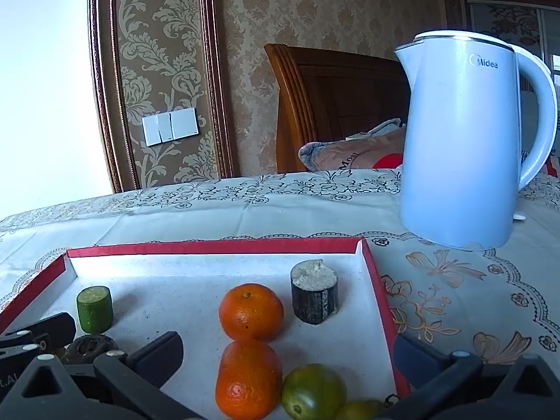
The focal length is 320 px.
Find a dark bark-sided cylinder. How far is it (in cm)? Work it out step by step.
Pixel: (315, 292)
Edge pixels: (312, 259), (318, 324)
Apparent size = sqrt((318 - 312)^2 + (324 - 259)^2) = 65 px
Real size: about 4.8 cm
Depth = focal length * real size / apparent size = 320 * 4.8 / 65 = 23.6 cm
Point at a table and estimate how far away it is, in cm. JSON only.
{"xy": [491, 294], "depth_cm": 23.6}
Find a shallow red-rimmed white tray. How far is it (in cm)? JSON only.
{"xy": [220, 247], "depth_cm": 28.4}
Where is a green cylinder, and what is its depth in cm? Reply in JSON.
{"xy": [94, 309], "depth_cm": 22.3}
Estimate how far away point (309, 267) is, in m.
0.235
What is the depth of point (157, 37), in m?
0.731
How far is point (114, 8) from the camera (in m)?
0.602
